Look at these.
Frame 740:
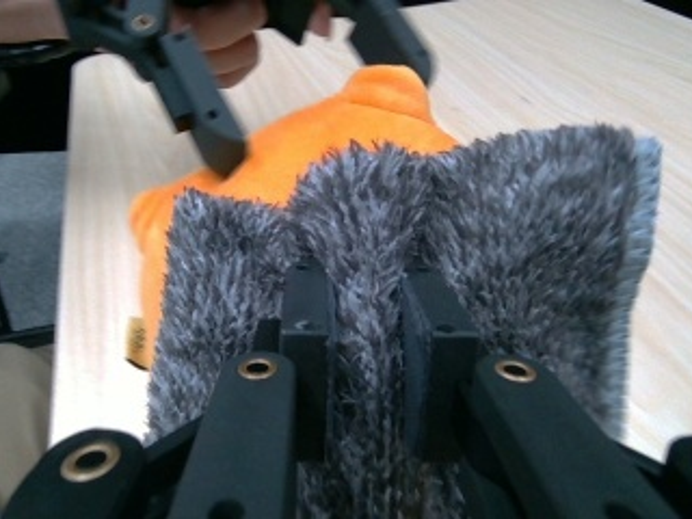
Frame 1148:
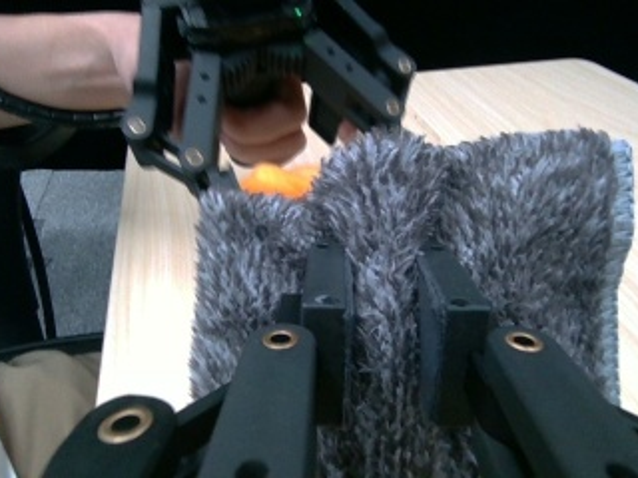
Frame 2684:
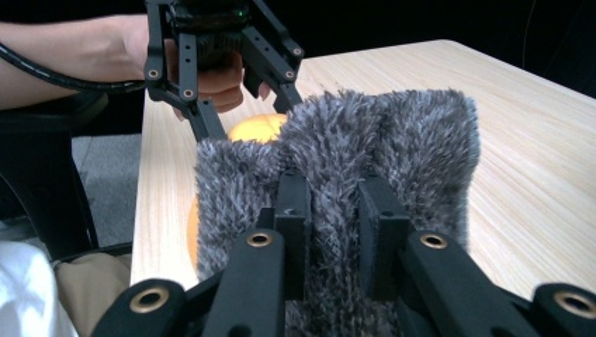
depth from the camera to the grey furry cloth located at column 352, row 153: 0.088 m
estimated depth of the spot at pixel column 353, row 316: 0.090 m
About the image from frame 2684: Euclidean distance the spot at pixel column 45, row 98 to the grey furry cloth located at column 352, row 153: 0.383 m
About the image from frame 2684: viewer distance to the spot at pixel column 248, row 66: 0.232 m
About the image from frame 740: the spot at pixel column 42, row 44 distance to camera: 0.249 m
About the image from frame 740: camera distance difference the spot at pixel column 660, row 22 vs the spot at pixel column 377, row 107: 0.352 m
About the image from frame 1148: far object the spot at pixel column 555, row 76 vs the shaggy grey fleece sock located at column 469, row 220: the spot at pixel column 555, row 76
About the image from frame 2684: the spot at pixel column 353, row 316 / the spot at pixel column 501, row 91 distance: 0.488 m
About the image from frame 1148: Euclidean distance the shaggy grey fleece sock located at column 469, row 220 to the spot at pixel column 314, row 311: 0.041 m
